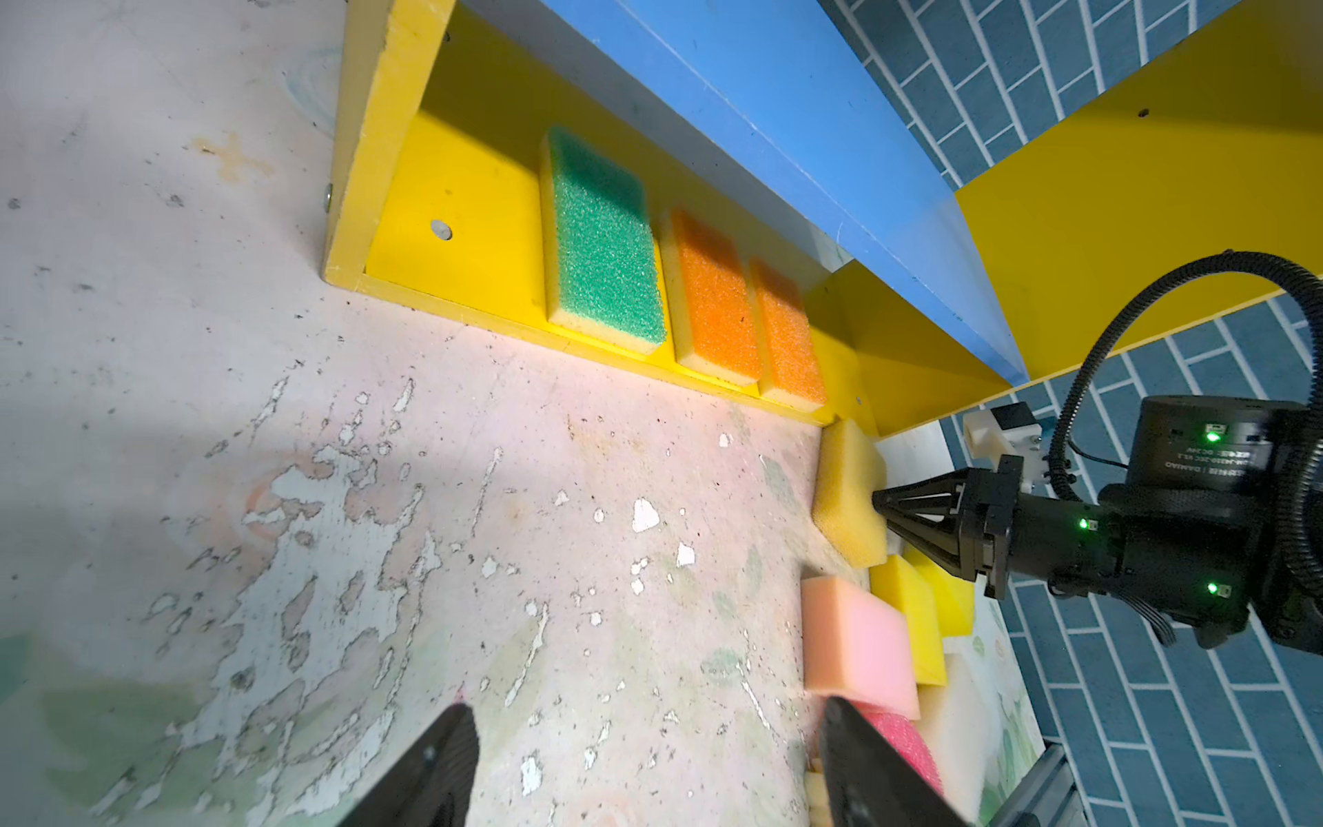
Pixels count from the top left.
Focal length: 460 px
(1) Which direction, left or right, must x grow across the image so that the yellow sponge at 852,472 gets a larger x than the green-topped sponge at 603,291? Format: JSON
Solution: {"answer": "right"}
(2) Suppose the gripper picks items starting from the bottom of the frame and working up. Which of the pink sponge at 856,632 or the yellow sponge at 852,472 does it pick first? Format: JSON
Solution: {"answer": "the pink sponge"}
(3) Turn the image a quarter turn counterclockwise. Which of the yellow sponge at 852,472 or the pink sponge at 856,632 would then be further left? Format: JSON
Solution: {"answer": "the yellow sponge"}
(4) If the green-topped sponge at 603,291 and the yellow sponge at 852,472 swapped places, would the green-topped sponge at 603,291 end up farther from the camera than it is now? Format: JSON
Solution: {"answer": "yes"}
